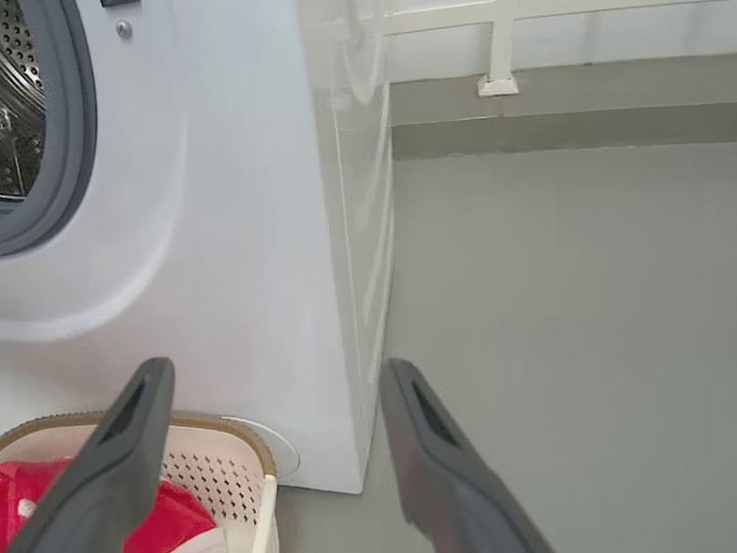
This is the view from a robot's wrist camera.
(1) Which of pixel (275, 245) or pixel (701, 138) is the shorter distance from the camera?
Solution: pixel (275, 245)
(2) Which of pixel (530, 236) or pixel (47, 262) is the shorter distance from the camera?
Solution: pixel (47, 262)
(3) Which of pixel (73, 119) or pixel (735, 299) is the shorter distance from the camera?
Solution: pixel (73, 119)
(4) Guess how far pixel (99, 252) is from the lens. I need it in mm. No need to be exact.
Solution: 373
(5) How far is pixel (275, 245) to pixel (73, 119)? I need it in mm. No need to be exact.
Solution: 154
